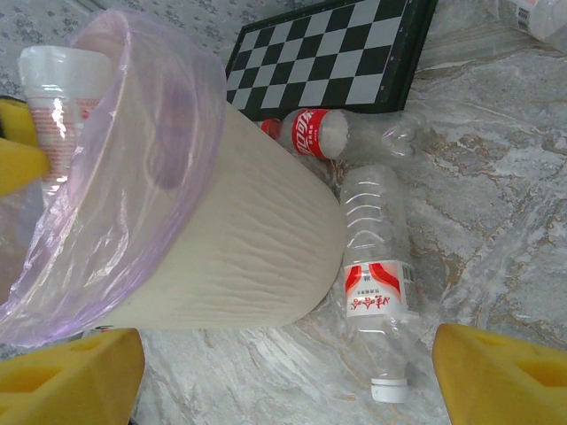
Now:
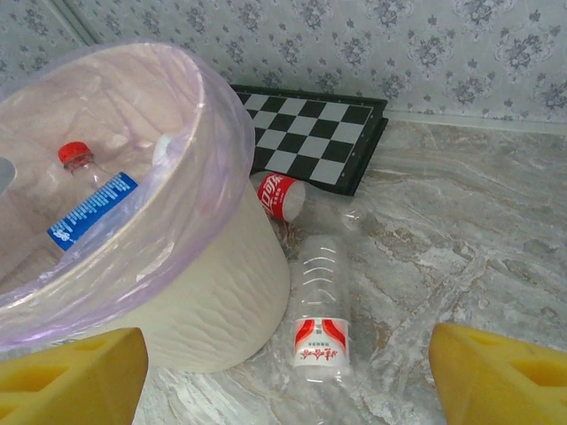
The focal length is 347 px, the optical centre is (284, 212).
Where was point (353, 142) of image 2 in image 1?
[391, 43]
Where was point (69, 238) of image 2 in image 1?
hidden
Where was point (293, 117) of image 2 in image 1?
[320, 36]
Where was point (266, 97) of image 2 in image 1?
[290, 23]
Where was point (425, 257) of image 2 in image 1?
[502, 164]
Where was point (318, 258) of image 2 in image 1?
[359, 196]
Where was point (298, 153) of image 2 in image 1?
[330, 78]
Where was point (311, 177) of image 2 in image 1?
[347, 102]
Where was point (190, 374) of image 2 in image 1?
[265, 329]
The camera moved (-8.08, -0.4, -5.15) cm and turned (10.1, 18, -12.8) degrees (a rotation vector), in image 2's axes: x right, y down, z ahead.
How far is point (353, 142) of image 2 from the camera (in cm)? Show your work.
Match in image 1: (391, 43)
Lens distortion: small
Without the rotation = (391, 43) rotated by (-10.1, -18, 12.8) degrees = (301, 133)
Parallax in x = 301 - 353 = -52 px
Pixels from centre = 301 - 284 = 17 px
Depth = (focal length · move right - pixels from centre · move ahead) / parallax = (347 · (-8.08) - 17 · (-5.15)) / (-52) = (-2803.76 - (-87.55)) / (-52) = -2716.21 / (-52) = 52.2 cm
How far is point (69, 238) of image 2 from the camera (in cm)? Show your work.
Match in image 1: hidden, so can't triangulate
Depth ≈ 26.7 cm
